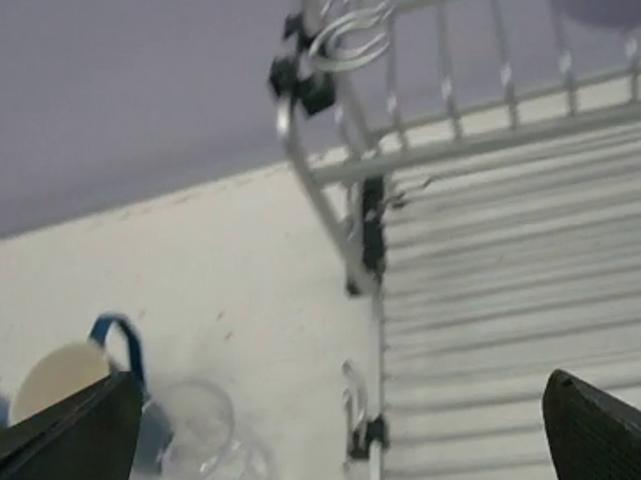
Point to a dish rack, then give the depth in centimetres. (610,298), 51.5 cm
